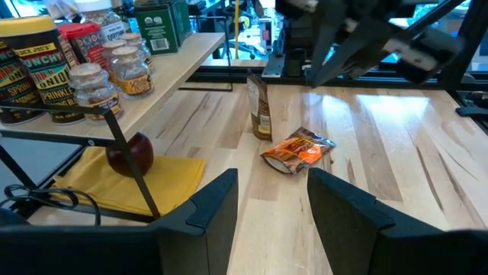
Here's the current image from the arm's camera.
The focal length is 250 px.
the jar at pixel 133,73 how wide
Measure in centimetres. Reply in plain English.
Looks like 3.8 cm.

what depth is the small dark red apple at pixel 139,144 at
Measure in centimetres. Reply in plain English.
Somewhere near 38.2 cm.

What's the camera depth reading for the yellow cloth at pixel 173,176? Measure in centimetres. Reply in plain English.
About 40.6 cm from the camera.

